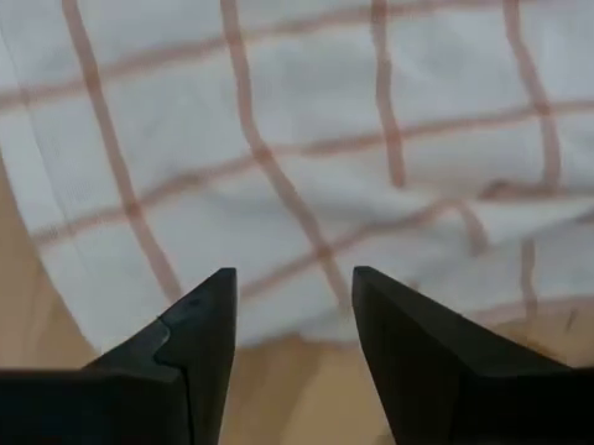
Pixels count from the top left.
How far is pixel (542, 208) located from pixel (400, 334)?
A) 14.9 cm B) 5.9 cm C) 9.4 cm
A)
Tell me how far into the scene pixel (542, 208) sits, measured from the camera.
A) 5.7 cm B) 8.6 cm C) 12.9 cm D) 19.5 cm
D)
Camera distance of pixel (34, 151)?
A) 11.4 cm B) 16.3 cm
B)
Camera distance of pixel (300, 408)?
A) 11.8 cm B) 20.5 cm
B)
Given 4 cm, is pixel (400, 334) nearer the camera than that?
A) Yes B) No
B)
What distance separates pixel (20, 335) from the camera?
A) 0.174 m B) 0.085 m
A)
